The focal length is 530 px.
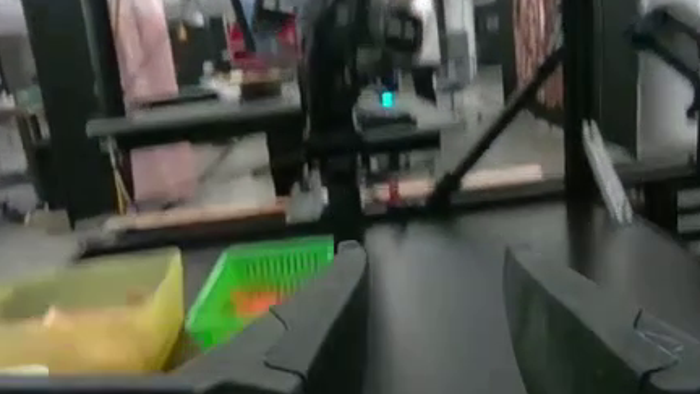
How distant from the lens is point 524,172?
873 mm

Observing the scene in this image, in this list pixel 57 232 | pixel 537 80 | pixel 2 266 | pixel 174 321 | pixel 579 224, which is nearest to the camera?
pixel 174 321

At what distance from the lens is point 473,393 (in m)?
0.383

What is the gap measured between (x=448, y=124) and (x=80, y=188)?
3.328 m

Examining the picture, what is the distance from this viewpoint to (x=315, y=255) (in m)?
0.557

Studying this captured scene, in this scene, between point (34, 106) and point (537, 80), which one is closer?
point (537, 80)

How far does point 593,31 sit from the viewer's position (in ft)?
2.316

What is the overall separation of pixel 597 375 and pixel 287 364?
0.039 meters

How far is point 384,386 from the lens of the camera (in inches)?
15.94

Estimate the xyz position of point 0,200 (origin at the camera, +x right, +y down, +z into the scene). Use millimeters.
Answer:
(-2929, 21, 4636)

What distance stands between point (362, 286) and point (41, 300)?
56.0 cm

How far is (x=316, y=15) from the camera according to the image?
55.5 cm

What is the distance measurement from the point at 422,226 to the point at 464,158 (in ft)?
0.401

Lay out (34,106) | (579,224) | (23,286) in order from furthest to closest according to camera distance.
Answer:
(34,106)
(579,224)
(23,286)

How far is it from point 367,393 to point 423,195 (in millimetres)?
421

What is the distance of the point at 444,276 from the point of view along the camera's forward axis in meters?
0.570

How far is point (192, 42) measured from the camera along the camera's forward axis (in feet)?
13.099

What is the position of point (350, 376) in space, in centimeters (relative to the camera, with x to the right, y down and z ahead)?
(0.0, 2.8, 8.4)

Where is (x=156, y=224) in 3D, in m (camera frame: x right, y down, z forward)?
(-0.298, 0.042, 0.843)

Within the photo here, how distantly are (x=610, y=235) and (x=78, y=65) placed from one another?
11.840 feet

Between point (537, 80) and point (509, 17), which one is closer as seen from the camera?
point (537, 80)

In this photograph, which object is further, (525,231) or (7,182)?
(7,182)

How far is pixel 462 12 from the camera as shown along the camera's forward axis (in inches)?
180.81
